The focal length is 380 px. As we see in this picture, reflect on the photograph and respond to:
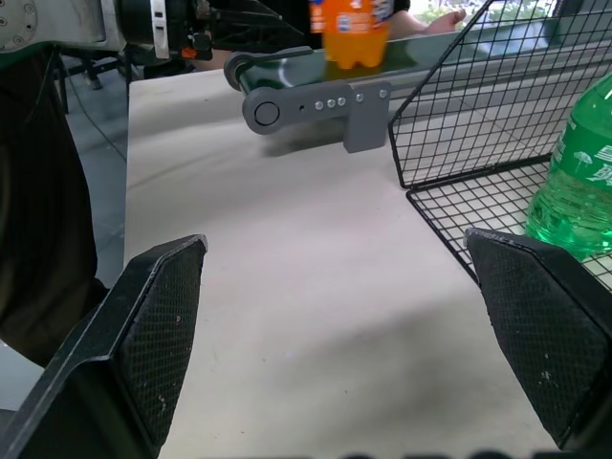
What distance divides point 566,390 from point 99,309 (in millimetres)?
83

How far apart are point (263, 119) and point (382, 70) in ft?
0.381

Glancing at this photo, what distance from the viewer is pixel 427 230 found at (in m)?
0.289

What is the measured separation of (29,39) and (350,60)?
0.812 feet

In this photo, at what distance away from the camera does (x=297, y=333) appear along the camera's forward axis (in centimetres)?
22.7

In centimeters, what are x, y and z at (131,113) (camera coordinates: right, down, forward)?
(-21.9, -15.0, 48.7)

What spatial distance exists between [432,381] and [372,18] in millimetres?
289

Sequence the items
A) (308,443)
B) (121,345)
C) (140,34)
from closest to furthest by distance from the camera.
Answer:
(121,345)
(308,443)
(140,34)

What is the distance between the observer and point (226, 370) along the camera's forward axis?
8.31 inches

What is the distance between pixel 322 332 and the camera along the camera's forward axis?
8.93 inches

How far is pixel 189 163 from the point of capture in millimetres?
383

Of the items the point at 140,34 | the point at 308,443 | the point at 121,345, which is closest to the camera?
the point at 121,345

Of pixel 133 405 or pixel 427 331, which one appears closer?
pixel 133 405

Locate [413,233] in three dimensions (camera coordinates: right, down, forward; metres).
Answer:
(0.086, 0.004, 0.287)

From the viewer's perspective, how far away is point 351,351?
0.712 ft

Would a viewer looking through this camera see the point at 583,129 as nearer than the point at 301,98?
Yes

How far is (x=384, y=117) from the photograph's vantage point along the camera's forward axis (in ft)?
1.165

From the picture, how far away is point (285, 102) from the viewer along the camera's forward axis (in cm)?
30.9

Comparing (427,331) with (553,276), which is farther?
(427,331)

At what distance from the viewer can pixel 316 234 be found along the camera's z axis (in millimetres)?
292

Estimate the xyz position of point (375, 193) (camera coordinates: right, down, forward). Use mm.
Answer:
(65, -30, 326)

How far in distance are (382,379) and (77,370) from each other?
0.179m

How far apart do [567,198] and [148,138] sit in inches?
15.89
